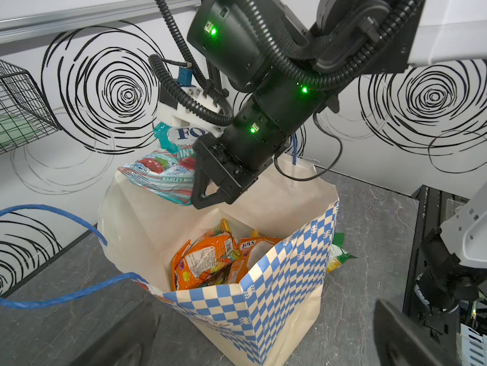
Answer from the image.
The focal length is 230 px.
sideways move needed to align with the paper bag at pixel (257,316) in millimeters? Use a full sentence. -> To line the gripper up with the paper bag, it needs to move 6 millimeters left.
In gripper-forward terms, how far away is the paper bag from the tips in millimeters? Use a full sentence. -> The approach depth from the fingertips to the paper bag is about 94 millimeters.
